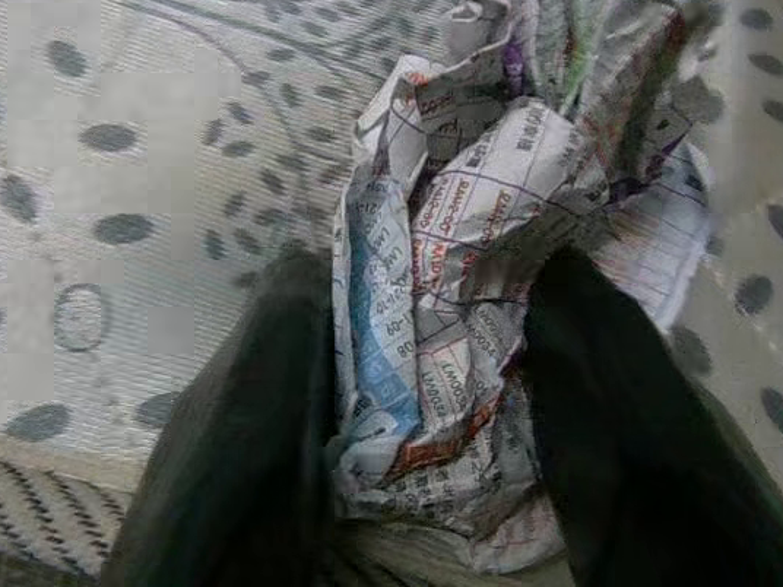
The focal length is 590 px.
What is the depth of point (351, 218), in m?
0.089
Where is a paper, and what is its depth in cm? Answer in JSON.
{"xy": [509, 155], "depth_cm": 8.3}
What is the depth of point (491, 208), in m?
0.081
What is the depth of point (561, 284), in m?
0.084
